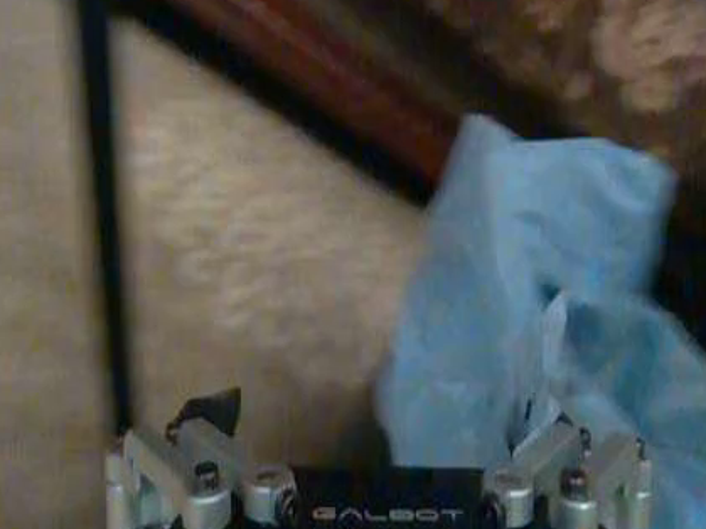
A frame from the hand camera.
How far from the camera would you say the surface at <329, 331> is? Round it. Don't use digits. Answer: twenty-six inches
Please compare the surface at <5, 64> and the surface at <4, 480> and say which is nearer to the camera. Answer: the surface at <4, 480>
is the surface at <19, 194> nearer to camera compared to the surface at <342, 256>
Reply YES or NO. Answer: YES
From the camera, how far is the surface at <408, 58>? Round it. Don't use digits. Answer: thirty-three inches
Could you estimate how far the surface at <285, 208> is from the camera? Round it. Don't use digits. Answer: thirty inches
Tell me how far it is between the surface at <342, 256> and the surface at <19, 194>. Round it. Don't use digits. Answer: sixteen inches
